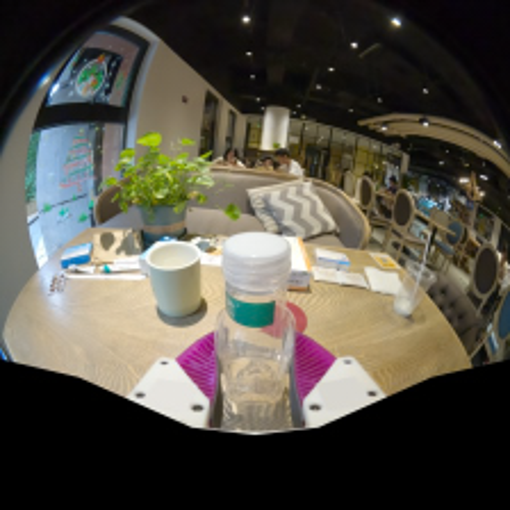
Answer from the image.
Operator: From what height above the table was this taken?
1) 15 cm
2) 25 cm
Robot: 2
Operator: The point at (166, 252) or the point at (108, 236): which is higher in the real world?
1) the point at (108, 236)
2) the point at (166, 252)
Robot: 2
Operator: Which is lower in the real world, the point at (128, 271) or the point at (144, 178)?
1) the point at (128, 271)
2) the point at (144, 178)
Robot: 1
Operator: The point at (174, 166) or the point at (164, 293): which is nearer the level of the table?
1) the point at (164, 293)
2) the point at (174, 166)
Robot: 1
